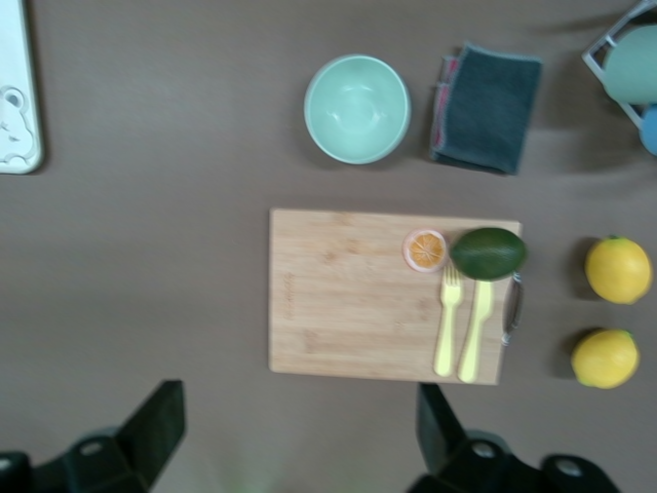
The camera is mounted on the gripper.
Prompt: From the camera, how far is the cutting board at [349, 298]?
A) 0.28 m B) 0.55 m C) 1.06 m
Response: B

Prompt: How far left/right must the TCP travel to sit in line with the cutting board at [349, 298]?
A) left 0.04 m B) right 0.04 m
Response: B

